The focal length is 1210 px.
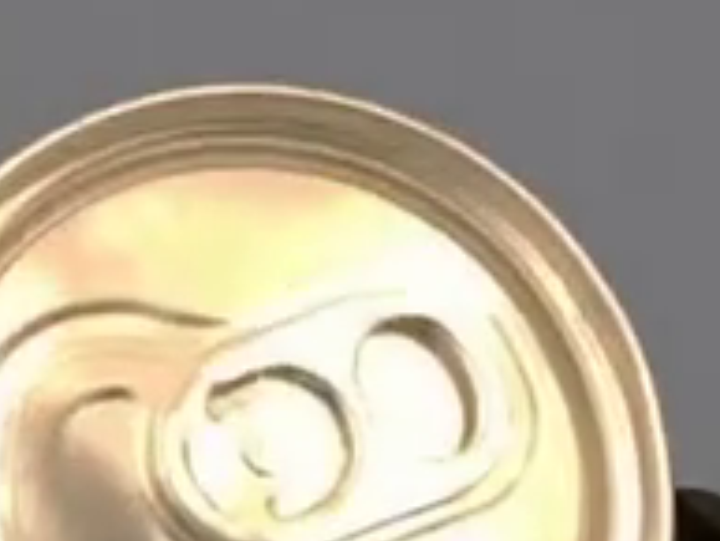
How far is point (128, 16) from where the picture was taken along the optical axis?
0.238 meters

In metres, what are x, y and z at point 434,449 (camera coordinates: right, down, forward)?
(0.005, 0.013, 0.086)

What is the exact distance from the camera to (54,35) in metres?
0.233

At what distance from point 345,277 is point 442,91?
0.524ft

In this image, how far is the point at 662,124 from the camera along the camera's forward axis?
0.251 m

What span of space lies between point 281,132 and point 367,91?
0.151 m

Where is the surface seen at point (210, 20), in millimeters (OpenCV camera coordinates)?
(-31, -50, 241)

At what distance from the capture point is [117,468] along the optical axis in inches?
3.11

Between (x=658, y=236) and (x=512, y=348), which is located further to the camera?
(x=658, y=236)

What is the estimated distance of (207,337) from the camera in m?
0.085

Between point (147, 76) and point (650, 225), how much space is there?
0.327 ft

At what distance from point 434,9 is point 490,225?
0.545ft

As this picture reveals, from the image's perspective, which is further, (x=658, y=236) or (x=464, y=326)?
(x=658, y=236)

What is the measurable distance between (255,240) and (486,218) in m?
0.018

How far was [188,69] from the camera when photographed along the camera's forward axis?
23.5 cm

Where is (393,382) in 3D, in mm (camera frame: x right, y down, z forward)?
(2, 8, 87)

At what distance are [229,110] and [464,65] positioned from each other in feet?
0.531

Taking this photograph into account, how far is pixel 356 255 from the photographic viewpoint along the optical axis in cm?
9.0

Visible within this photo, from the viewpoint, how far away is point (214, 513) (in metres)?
0.078

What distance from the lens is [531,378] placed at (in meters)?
0.090
